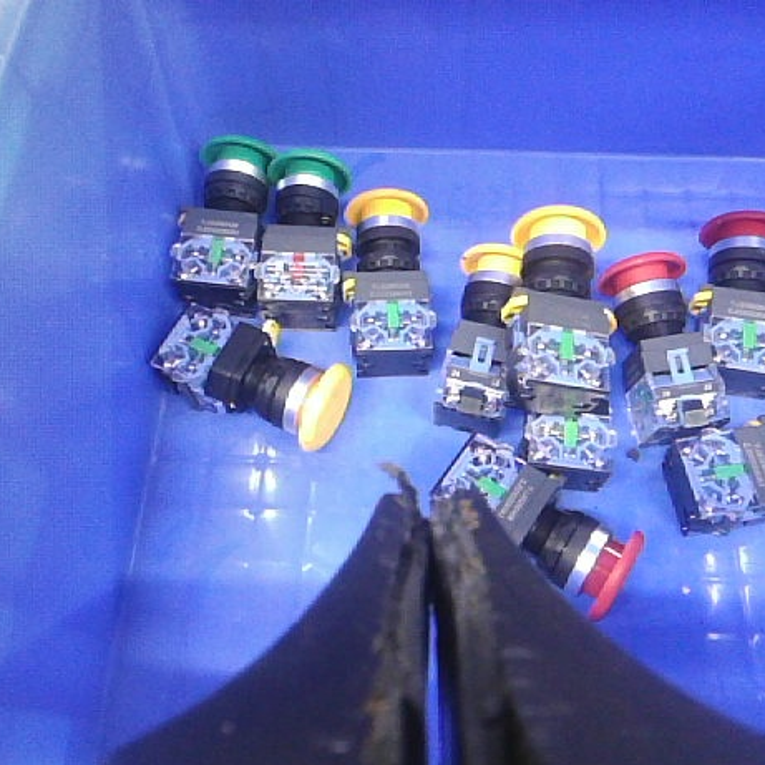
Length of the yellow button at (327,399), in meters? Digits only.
0.038

